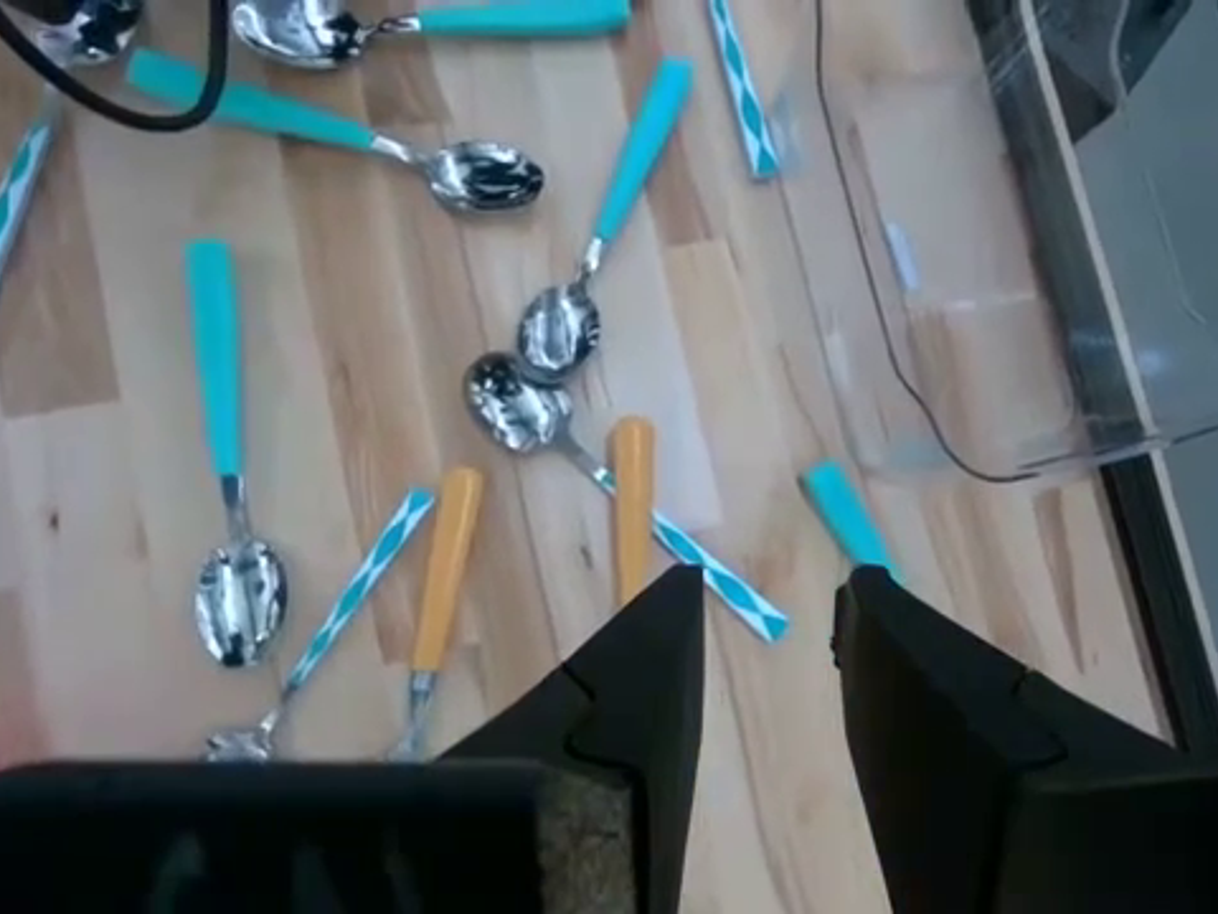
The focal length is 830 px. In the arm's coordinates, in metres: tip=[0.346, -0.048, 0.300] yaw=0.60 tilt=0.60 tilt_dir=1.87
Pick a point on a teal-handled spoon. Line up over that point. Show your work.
Teal-handled spoon: at (562, 328)
Going straight down, the gripper lands at: (588, 628)
Error right in the image ≈ -0.019 m
Error up in the image ≈ 0.144 m
Image right, in the arm's axes = (cos(yaw), sin(yaw)) = (cos(0.60), sin(0.60)) = (0.825, 0.565)
Image up, in the arm's axes = (-sin(yaw), cos(yaw)) = (-0.565, 0.825)
Move = error right × image right + error up × image up = -0.019 × (0.825, 0.565) + 0.144 × (-0.565, 0.825) = (-0.097, 0.108) m
Goal = tip + move = (0.346, -0.048) + (-0.097, 0.108) = (0.249, 0.060) m
Length of the move = √((-0.097)² + 0.108²) = 0.145 m
Lined up already (within 0.02 m)? 0.145 ≥ 0.02, so no
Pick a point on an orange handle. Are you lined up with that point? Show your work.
Orange handle: at (465, 483)
Going straight down, the gripper lands at: (588, 628)
Error right in the image ≈ -0.061 m
Error up in the image ≈ 0.067 m
Image right, in the arm's axes = (cos(yaw), sin(yaw)) = (cos(0.60), sin(0.60)) = (0.825, 0.565)
Image up, in the arm's axes = (-sin(yaw), cos(yaw)) = (-0.565, 0.825)
Move = error right × image right + error up × image up = -0.061 × (0.825, 0.565) + 0.067 × (-0.565, 0.825) = (-0.088, 0.021) m
Goal = tip + move = (0.346, -0.048) + (-0.088, 0.021) = (0.258, -0.027) m
Length of the move = √((-0.088)² + 0.021²) = 0.090 m
Lined up (within 0.02 m)? 0.090 ≥ 0.02, so no
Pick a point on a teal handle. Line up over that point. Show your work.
Teal handle: at (673, 77)
Going straight down, the gripper lands at: (588, 628)
Error right in the image ≈ 0.034 m
Error up in the image ≈ 0.288 m
Image right, in the arm's axes = (cos(yaw), sin(yaw)) = (cos(0.60), sin(0.60)) = (0.825, 0.565)
Image up, in the arm's axes = (-sin(yaw), cos(yaw)) = (-0.565, 0.825)
Move = error right × image right + error up × image up = 0.034 × (0.825, 0.565) + 0.288 × (-0.565, 0.825) = (-0.135, 0.257) m
Goal = tip + move = (0.346, -0.048) + (-0.135, 0.257) = (0.211, 0.209) m
Length of the move = √((-0.135)² + 0.257²) = 0.290 m
Lined up already (within 0.02 m)? 0.290 ≥ 0.02, so no
